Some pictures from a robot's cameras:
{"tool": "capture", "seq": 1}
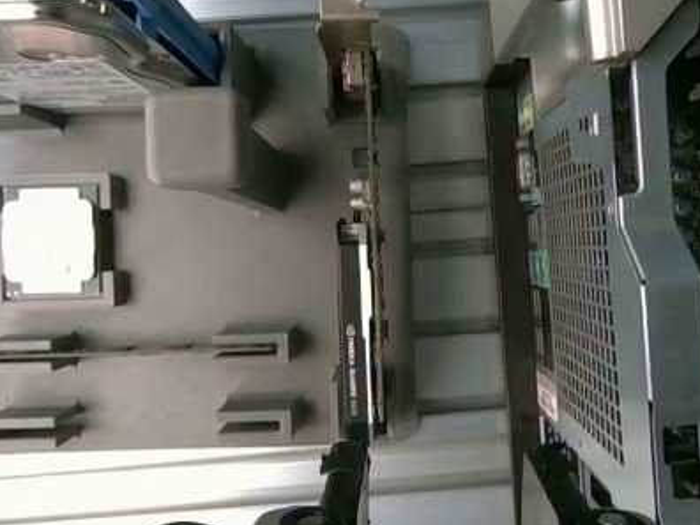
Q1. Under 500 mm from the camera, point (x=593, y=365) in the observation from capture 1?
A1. yes

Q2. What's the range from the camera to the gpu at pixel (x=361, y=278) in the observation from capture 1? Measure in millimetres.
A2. 272 mm

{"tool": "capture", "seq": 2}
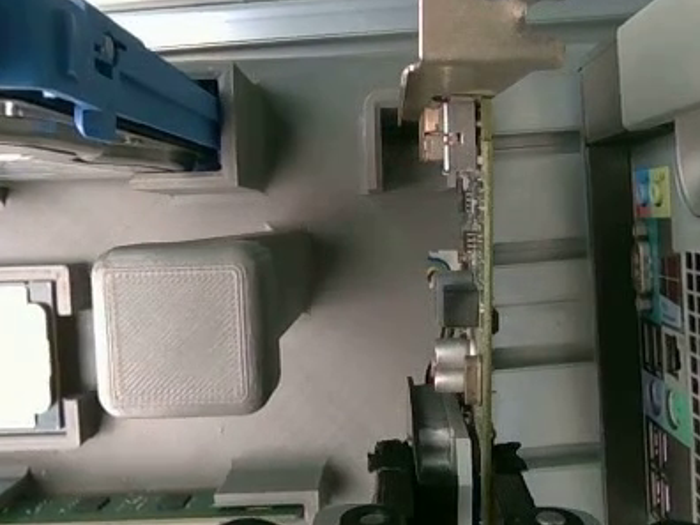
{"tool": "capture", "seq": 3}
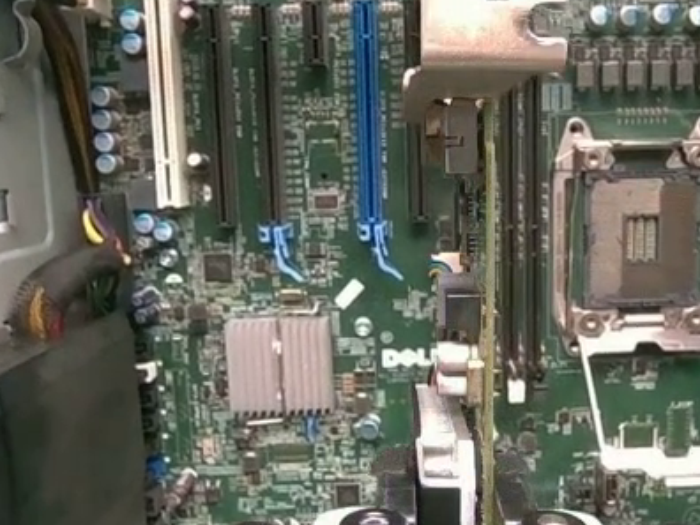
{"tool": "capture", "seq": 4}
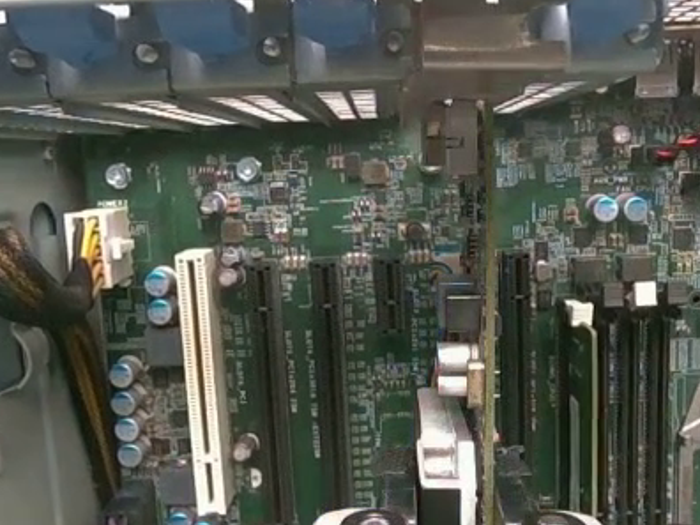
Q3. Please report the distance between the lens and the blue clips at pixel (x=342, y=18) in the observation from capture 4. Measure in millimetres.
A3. 103 mm

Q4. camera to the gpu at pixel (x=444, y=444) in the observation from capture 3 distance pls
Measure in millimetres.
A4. 137 mm

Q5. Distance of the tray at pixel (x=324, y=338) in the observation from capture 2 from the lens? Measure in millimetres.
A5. 259 mm

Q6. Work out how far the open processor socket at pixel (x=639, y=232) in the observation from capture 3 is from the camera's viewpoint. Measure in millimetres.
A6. 290 mm

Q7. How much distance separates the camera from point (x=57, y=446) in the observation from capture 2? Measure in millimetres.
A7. 255 mm

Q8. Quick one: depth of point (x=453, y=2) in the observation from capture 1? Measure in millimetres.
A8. 348 mm

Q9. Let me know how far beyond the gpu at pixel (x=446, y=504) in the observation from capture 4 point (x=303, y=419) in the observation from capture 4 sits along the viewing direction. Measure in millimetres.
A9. 106 mm

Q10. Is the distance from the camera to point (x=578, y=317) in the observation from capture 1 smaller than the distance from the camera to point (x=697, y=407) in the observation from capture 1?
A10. no

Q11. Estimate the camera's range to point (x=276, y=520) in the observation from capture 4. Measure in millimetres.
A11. 240 mm

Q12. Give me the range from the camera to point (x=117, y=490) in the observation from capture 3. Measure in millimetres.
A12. 269 mm

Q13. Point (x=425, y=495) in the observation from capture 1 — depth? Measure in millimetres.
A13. 354 mm

